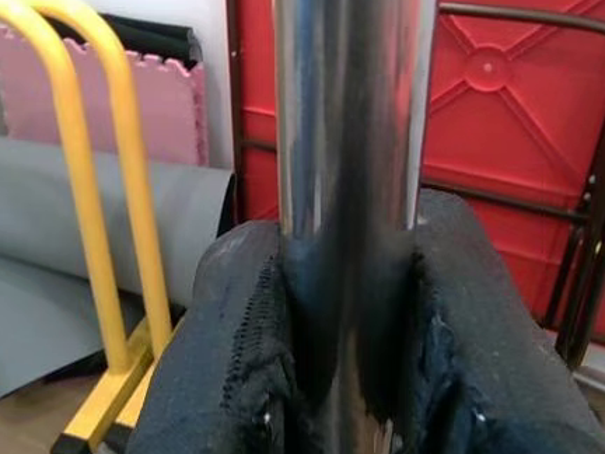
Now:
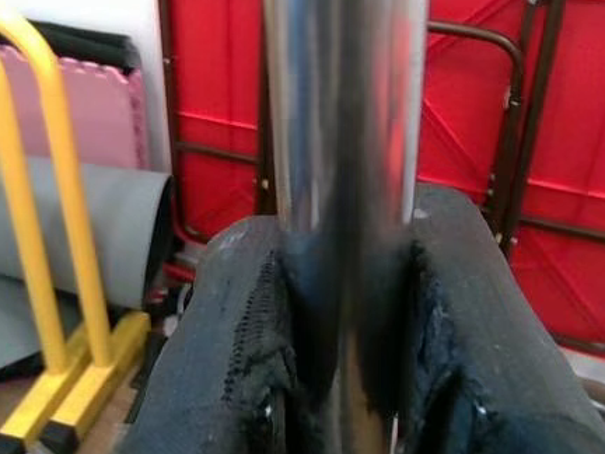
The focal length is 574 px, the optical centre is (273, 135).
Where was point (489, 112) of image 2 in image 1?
[591, 110]
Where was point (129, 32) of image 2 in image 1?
[192, 24]
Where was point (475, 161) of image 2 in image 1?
[571, 163]
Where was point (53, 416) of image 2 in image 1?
[117, 418]
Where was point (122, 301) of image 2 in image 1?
[183, 301]
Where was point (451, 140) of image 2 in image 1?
[544, 140]
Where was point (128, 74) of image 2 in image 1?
[190, 68]
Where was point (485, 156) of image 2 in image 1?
[582, 157]
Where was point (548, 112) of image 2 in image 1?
out of view
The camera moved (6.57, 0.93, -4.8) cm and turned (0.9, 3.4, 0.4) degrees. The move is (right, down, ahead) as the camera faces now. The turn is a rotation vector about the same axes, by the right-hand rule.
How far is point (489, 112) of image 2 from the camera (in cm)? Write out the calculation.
Same point in image 1: (591, 110)
Lens distortion: small
Without the rotation = (591, 110) rotated by (-0.9, -3.4, -0.4) degrees = (548, 118)
Disparity in x = 548 - 489 = 59 px
Pixels from centre = 548 - 273 = 275 px
Depth = (focal length × move right - pixels from centre × move ahead) / disparity = (574 × 6.57 - 275 × (-4.8)) / 59 = (3771.18 - (-1320)) / 59 = 5091.18 / 59 = 86.3 cm
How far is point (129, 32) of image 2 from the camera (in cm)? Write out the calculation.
Same point in image 1: (192, 24)
Lens distortion: small
Without the rotation = (192, 24) rotated by (-0.9, -3.4, -0.4) degrees = (156, 33)
Disparity in x = 156 - 129 = 27 px
Pixels from centre = 156 - 273 = -117 px
Depth = (focal length × move right - pixels from centre × move ahead) / disparity = (574 × 6.57 - (-117) × (-4.8)) / 27 = (3771.18 - 561.6) / 27 = 3209.58 / 27 = 118.9 cm
